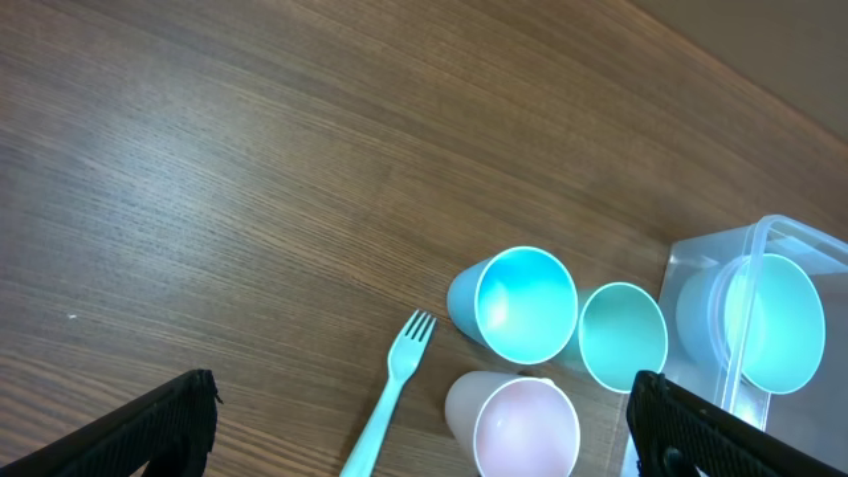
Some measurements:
Prompt: Looking through the camera, how would the green cup @ column 616, row 346 have to move, left/right, up/down and forward/back, to end up at the blue cup @ column 513, row 293? Measure in cm. Use signs: + is right and down and forward. Answer in JSON.
Response: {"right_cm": -7.8, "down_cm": -4.0, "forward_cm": 1.7}

Prompt: Determine whether a 20 centimeters forward translation of the gripper leaves the fingertips short of the point level with the pink cup @ column 513, row 424. Answer in JSON.
Response: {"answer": false}

Prompt: To place the blue cup @ column 513, row 293 at the pink cup @ column 513, row 424, would a person move it down or up in the picture? Answer in JSON.
Response: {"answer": "down"}

Prompt: Is the pink cup @ column 513, row 424 positioned to the left of the end effector? Answer in JSON.
Response: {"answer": false}

